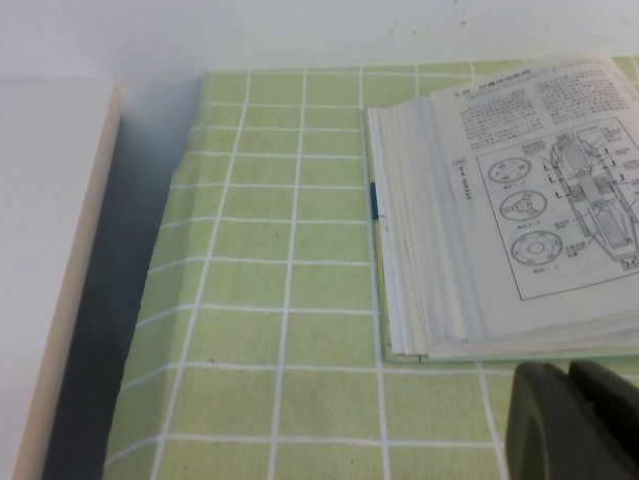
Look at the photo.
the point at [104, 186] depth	49 centimeters
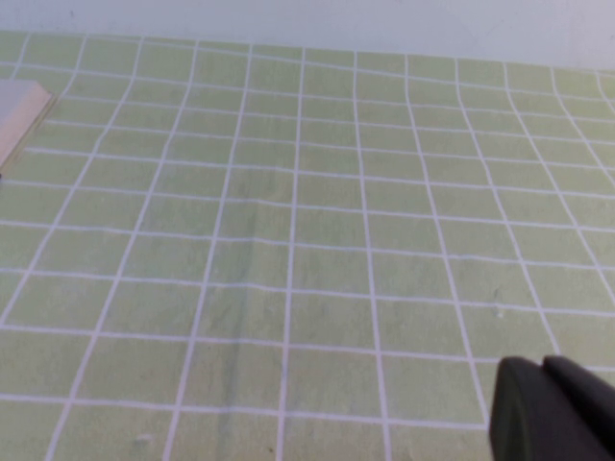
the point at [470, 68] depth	55 centimeters
